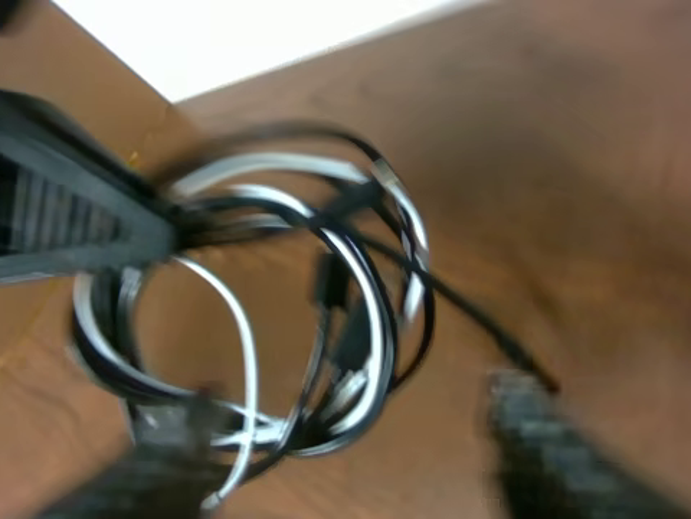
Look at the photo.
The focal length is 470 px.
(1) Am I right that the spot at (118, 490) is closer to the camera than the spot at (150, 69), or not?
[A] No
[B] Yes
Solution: [B]
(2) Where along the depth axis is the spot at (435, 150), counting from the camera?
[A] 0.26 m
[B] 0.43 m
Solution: [B]
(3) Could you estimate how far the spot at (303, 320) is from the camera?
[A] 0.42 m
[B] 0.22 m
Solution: [A]
